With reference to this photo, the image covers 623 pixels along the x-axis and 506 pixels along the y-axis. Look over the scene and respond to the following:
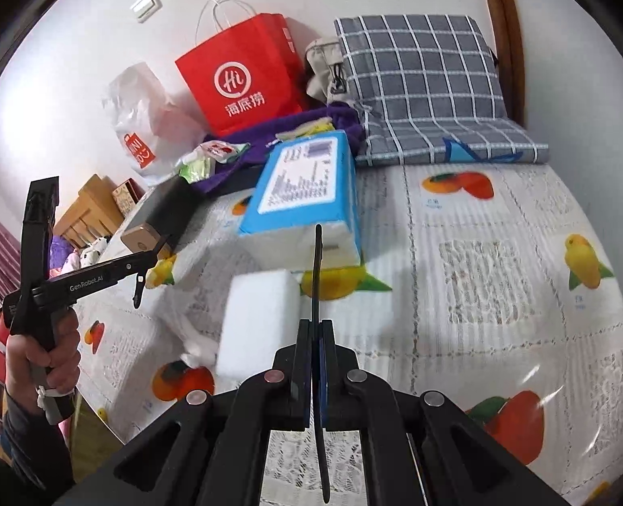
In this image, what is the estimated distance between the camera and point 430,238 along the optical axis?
0.198 metres

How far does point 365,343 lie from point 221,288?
152 mm

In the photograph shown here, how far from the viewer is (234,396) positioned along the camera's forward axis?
0.228 feet

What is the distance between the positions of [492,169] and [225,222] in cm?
35.1

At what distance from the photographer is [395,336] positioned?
0.506 feet

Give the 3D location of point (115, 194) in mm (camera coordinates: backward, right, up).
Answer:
(-813, -858, 265)

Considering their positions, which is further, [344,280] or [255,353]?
[344,280]

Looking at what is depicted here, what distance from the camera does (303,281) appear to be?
21.1 centimetres

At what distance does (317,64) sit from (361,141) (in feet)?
0.791

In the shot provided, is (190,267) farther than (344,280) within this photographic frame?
Yes

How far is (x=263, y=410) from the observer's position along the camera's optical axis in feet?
0.195

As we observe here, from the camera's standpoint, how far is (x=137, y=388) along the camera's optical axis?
183mm

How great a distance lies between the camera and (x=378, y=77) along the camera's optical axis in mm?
309

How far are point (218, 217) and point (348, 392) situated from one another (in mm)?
313

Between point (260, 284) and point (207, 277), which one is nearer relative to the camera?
point (260, 284)

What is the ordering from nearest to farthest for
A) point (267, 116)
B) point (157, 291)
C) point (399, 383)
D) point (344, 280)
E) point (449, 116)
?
point (399, 383) → point (344, 280) → point (157, 291) → point (449, 116) → point (267, 116)

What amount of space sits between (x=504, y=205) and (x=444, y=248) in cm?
9.7

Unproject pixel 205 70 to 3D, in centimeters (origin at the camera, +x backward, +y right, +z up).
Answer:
(-38.6, -22.6, 39.1)

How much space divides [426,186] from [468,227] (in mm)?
70

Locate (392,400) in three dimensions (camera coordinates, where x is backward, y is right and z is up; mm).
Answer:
(-61, 24, -44)

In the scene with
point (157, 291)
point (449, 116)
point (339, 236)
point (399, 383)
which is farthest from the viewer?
point (449, 116)

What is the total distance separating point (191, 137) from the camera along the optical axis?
504 millimetres

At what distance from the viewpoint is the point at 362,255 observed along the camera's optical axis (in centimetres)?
21.0
